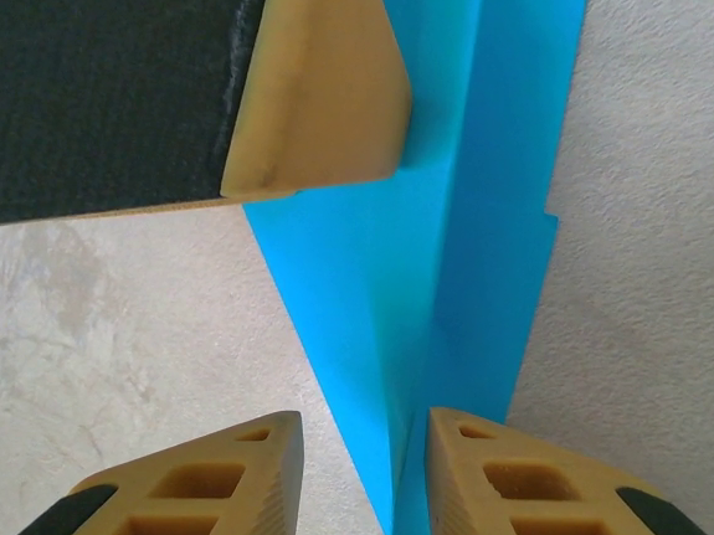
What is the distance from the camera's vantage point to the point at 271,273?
0.136m

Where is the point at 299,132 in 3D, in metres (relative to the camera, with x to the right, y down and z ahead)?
(-0.006, -0.015, 0.055)

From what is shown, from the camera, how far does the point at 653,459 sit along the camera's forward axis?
8.7cm

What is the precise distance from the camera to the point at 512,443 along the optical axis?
0.250 ft

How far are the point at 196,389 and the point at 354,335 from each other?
6.9cm

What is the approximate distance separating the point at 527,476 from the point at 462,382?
0.032 metres

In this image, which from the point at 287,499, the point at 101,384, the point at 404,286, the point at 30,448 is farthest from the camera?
the point at 30,448

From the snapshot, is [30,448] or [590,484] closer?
[590,484]

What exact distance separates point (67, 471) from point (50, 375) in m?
0.041

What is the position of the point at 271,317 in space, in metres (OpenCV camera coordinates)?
(-0.024, 0.014, 0.140)

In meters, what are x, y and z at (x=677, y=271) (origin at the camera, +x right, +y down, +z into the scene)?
(0.056, 0.001, 0.084)

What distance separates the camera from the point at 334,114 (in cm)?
6.1

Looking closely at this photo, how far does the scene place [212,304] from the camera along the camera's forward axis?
0.154m

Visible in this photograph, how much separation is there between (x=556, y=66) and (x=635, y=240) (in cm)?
3.6

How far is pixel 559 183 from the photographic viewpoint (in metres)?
0.095

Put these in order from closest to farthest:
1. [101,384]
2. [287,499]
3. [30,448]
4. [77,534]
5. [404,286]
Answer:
[77,534]
[287,499]
[404,286]
[101,384]
[30,448]

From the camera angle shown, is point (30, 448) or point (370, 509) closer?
point (370, 509)

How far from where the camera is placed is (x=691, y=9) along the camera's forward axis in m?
0.082

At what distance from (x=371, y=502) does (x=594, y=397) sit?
0.060 m

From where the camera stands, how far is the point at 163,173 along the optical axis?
0.049 m

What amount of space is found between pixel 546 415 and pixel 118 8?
96 mm

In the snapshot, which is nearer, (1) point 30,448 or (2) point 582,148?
(2) point 582,148

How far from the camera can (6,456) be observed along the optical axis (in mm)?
244
